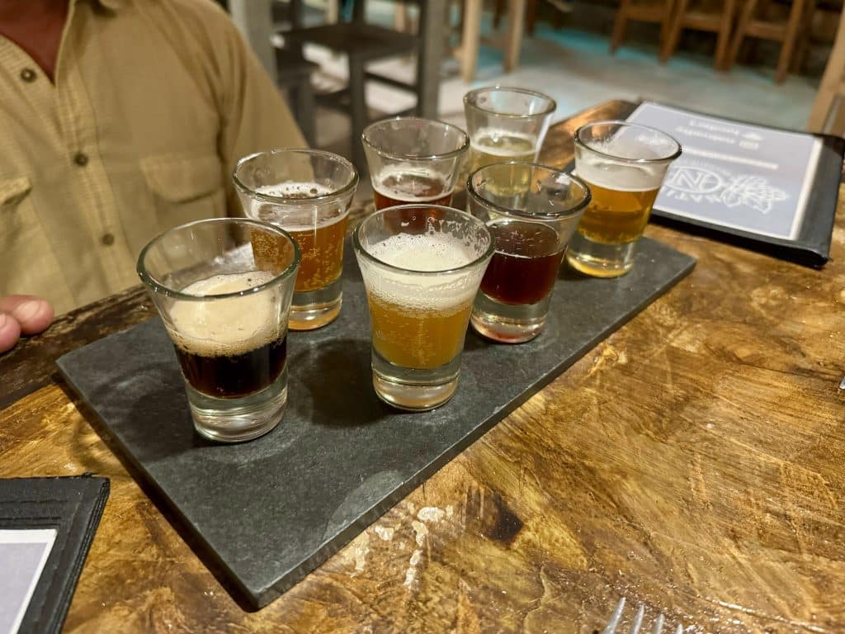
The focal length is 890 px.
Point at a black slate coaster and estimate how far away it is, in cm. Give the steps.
Position in the image: (332, 421)
Edge pixels: (149, 477), (692, 264)
Span in pixels = sqrt((692 - 149)**2 + (477 - 264)**2) = 583 px
Physical span ~ 22.8 cm
Depth = focal length * physical span / span in pixels = 890 * 22.8 / 583 = 34.8 cm
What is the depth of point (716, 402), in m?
0.381
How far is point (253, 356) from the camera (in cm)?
32.6
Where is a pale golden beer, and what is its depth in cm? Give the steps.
Position in the image: (420, 296)
Edge pixels: (412, 410), (427, 204)
Span in pixels = sqrt((427 - 412)**2 + (410 - 204)**2) = 207 px
Physical span ~ 8.2 cm
Depth = focal length * physical span / span in pixels = 890 * 8.2 / 207 = 35.3 cm
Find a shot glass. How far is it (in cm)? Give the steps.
Position in the image: (227, 319)
Edge pixels: (210, 220), (246, 439)
Span in pixels = sqrt((246 - 210)**2 + (439 - 220)**2) = 222 px
Physical span ~ 8.3 cm
Depth = focal length * physical span / span in pixels = 890 * 8.3 / 222 = 33.3 cm
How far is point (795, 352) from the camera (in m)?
0.415
